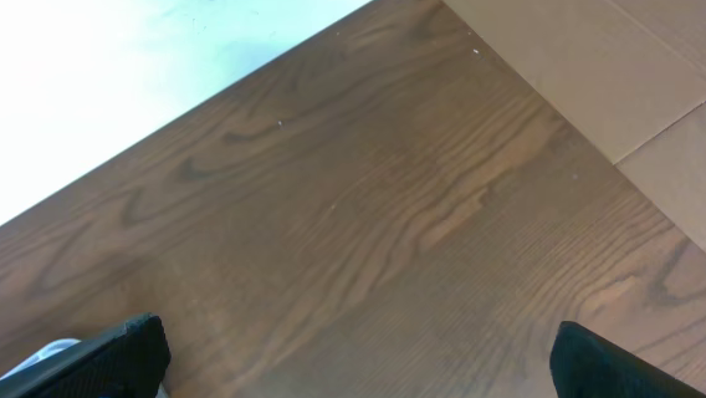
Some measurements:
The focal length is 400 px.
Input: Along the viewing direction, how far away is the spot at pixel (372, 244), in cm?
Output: 50.4 centimetres.
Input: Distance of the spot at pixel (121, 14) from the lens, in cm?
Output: 50.9 centimetres.
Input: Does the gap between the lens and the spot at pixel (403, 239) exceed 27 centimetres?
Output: Yep.
